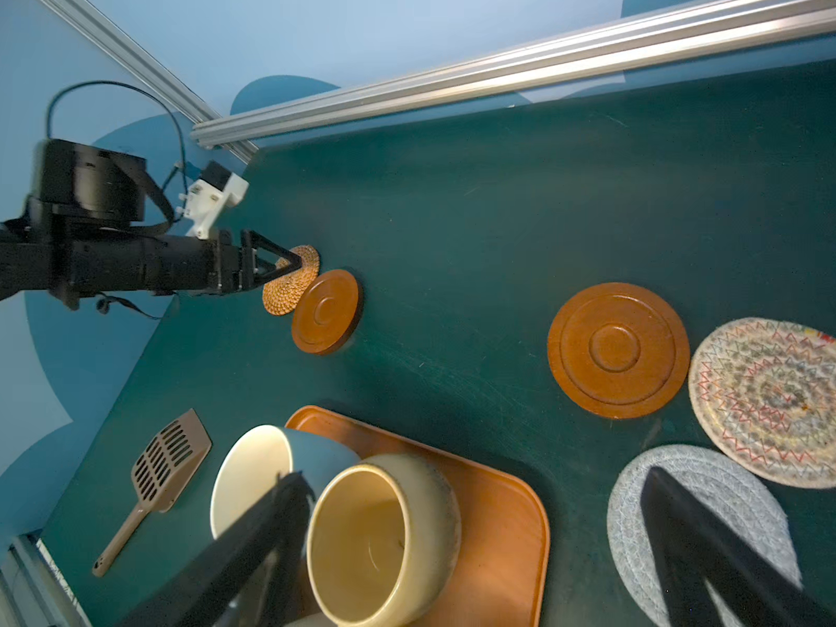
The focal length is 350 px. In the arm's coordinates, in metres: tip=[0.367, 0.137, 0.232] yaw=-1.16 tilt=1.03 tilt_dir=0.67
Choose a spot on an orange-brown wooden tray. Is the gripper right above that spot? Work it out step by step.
Orange-brown wooden tray: at (493, 593)
Spot straight below the gripper: (576, 496)
Error right in the picture ≈ -0.070 m
Error up in the picture ≈ -0.059 m
Picture right, in the arm's axes = (cos(yaw), sin(yaw)) = (cos(-1.16), sin(-1.16)) = (0.399, -0.917)
Picture up, in the arm's axes = (-sin(yaw), cos(yaw)) = (0.917, 0.399)
Move = error right × picture right + error up × picture up = -0.070 × (0.399, -0.917) + (-0.059) × (0.917, 0.399) = (-0.082, 0.041) m
Target = tip + move = (0.367, 0.137) + (-0.082, 0.041) = (0.285, 0.178) m
Length of the move = √((-0.082)² + 0.041²) = 0.092 m
Lined up (within 0.02 m)? 0.092 ≥ 0.02, so no
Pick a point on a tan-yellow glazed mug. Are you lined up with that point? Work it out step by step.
Tan-yellow glazed mug: at (385, 521)
Spot straight below the gripper: (576, 496)
Error right in the picture ≈ -0.158 m
Error up in the picture ≈ -0.015 m
Picture right, in the arm's axes = (cos(yaw), sin(yaw)) = (cos(-1.16), sin(-1.16)) = (0.399, -0.917)
Picture up, in the arm's axes = (-sin(yaw), cos(yaw)) = (0.917, 0.399)
Move = error right × picture right + error up × picture up = -0.158 × (0.399, -0.917) + (-0.015) × (0.917, 0.399) = (-0.077, 0.139) m
Target = tip + move = (0.367, 0.137) + (-0.077, 0.139) = (0.290, 0.276) m
Length of the move = √((-0.077)² + 0.139²) = 0.159 m
Lined up (within 0.02 m)? 0.159 ≥ 0.02, so no
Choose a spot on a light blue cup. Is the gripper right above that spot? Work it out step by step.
Light blue cup: at (274, 451)
Spot straight below the gripper: (576, 496)
Error right in the picture ≈ -0.236 m
Error up in the picture ≈ 0.034 m
Picture right, in the arm's axes = (cos(yaw), sin(yaw)) = (cos(-1.16), sin(-1.16)) = (0.399, -0.917)
Picture up, in the arm's axes = (-sin(yaw), cos(yaw)) = (0.917, 0.399)
Move = error right × picture right + error up × picture up = -0.236 × (0.399, -0.917) + 0.034 × (0.917, 0.399) = (-0.063, 0.230) m
Target = tip + move = (0.367, 0.137) + (-0.063, 0.230) = (0.304, 0.367) m
Length of the move = √((-0.063)² + 0.230²) = 0.238 m
Lined up (within 0.02 m)? 0.238 ≥ 0.02, so no
